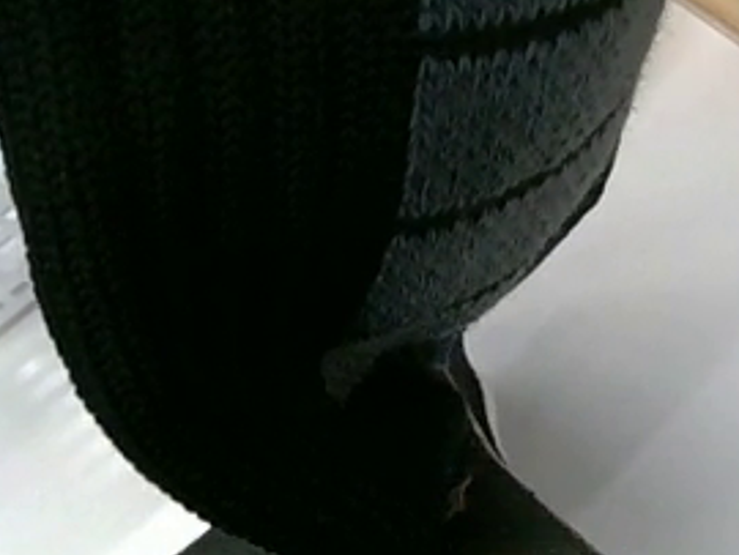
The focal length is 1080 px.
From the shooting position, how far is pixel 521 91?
0.225 ft

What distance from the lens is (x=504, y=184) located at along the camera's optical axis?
7.5 centimetres

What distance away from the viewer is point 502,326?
32.0 cm

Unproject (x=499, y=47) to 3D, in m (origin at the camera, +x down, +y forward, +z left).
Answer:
(-0.014, 0.065, -0.008)

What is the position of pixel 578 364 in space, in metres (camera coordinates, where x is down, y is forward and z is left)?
(0.025, 0.309, -0.061)

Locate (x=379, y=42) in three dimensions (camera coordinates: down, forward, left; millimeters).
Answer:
(-14, 62, -1)

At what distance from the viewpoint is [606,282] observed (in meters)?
0.317

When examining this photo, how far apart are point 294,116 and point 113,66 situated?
1.1 cm

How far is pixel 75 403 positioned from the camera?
35.1cm

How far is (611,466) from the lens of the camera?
29.4 centimetres

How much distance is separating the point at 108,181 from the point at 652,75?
1.004 feet

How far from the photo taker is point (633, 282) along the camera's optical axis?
1.031 feet

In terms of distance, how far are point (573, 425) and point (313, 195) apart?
248 millimetres

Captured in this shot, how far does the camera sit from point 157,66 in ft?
0.189

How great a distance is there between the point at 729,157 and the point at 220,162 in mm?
287

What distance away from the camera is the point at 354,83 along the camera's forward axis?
63 millimetres

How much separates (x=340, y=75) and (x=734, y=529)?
25.0 cm
